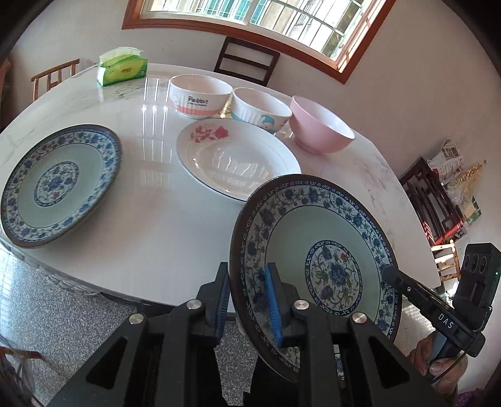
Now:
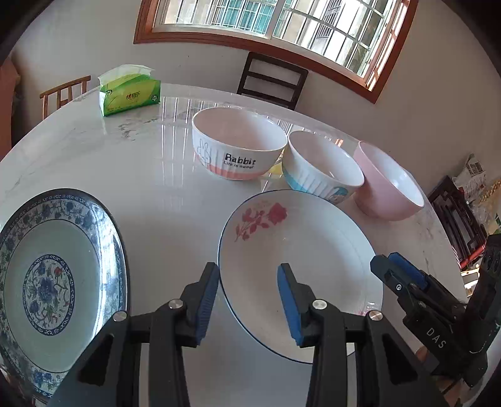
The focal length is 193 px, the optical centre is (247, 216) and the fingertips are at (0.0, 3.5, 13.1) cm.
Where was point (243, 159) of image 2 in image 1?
[199, 99]
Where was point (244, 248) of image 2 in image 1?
[197, 147]
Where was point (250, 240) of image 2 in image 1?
[200, 144]
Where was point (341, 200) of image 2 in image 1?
[271, 128]
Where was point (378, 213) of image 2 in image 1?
[310, 145]
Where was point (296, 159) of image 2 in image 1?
[236, 100]
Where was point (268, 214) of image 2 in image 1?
[215, 132]
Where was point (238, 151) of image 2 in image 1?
[196, 94]
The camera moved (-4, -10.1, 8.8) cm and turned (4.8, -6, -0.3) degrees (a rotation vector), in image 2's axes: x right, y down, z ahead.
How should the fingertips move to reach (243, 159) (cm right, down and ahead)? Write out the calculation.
Same point in image 1: (199, 99)
Lens distortion: too large to triangulate
Depth by eye ≈ 18.1 cm
Right of the camera ≈ -0.3 cm
Down from the camera ≈ -5.5 cm
Offset = (right, down, depth) − fingertips = (-0.3, -5.5, 18.1) − (0.0, 3.5, 13.1) = (-0.3, -9.0, 5.0) cm
Would closing now pinch that exact spot? no
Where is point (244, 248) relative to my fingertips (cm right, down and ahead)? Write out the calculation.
Same point in image 1: (197, 147)
Lens distortion: too large to triangulate
Depth by eye ≈ 16.6 cm
Right of the camera = (x − centre x) × depth ÷ focal length = (244 − 247) × 16.6 ÷ 193 = -0.3 cm
Down from the camera = (y − centre y) × depth ÷ focal length = (248 − 216) × 16.6 ÷ 193 = 2.8 cm
Offset = (right, down, depth) − fingertips = (-0.3, 2.8, 16.6) − (0.0, 3.5, 13.1) = (-0.3, -0.7, 3.5) cm
Would closing now pinch that exact spot? no
